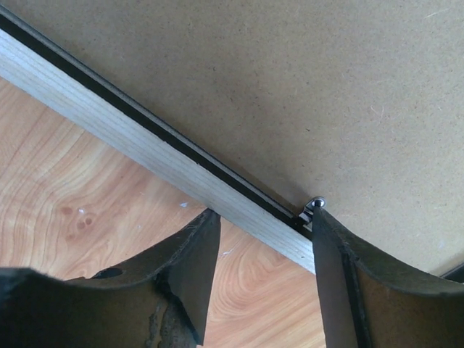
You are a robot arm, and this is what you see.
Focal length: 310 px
Left or right of the gripper: the plain brown fibreboard backing board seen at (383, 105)?
right
How far past the fingertips, in the pointing direction, is the plain brown fibreboard backing board?
2.0 centimeters
